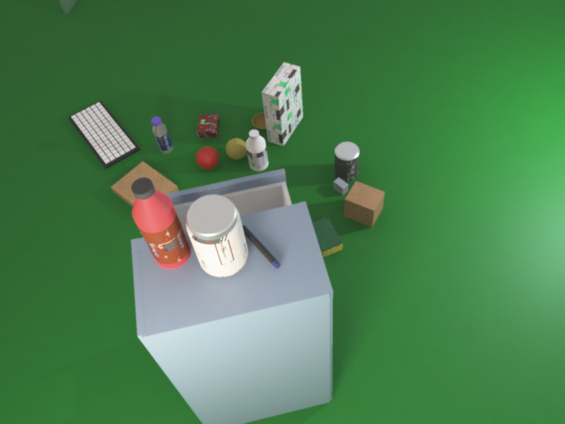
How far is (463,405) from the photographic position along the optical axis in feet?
4.235

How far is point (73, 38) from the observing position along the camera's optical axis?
2220 mm

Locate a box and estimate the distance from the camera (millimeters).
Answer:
[283, 103], 1675 millimeters

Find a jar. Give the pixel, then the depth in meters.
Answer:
(217, 234), 0.776 meters

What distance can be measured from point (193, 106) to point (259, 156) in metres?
0.404

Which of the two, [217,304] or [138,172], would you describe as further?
[138,172]

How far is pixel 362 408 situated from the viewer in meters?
1.303

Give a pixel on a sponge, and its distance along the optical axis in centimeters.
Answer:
(327, 237), 154.2 centimeters

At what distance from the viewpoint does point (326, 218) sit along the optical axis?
158.0 centimetres

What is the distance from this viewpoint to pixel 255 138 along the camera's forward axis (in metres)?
1.647

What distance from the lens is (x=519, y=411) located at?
1.274m

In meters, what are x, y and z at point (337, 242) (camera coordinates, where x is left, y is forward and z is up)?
(-0.155, 1.529, -0.086)

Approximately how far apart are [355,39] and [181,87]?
68.7 centimetres

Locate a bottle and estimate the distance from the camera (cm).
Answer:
[161,136], 175.2 cm

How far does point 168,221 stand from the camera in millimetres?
798

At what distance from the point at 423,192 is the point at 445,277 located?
0.291 metres

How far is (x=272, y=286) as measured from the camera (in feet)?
2.815

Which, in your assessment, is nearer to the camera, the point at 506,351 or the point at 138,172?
the point at 506,351

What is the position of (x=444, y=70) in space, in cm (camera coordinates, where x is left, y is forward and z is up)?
(-58.1, 195.5, 50.7)

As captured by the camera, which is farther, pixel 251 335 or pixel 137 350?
pixel 137 350

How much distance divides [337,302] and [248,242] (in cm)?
62.5
